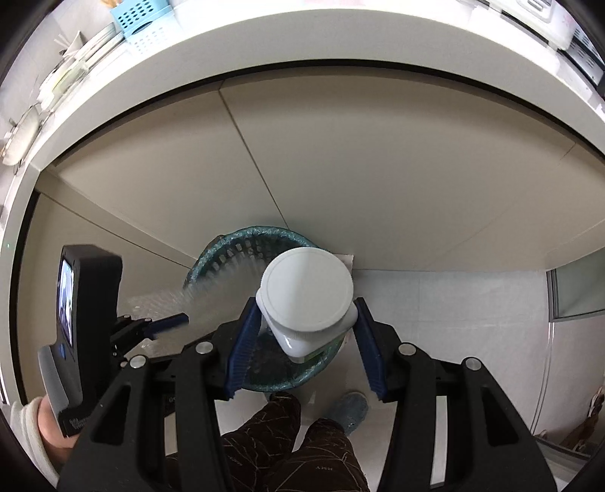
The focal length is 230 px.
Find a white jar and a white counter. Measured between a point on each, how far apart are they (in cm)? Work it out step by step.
White jar: pixel (308, 291), depth ~ 8.8 cm
White counter: pixel (265, 49), depth ~ 10.0 cm
Gap across the image ~ 13.6 cm
Depth gap = 10.0 - 8.8 = 1.2 cm
Distance = sqrt(gap across the image**2 + depth gap**2) = sqrt(13.6**2 + 1.2**2) = 13.7 cm
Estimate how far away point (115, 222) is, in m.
0.409
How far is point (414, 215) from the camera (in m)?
0.331
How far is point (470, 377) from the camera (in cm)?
5.4
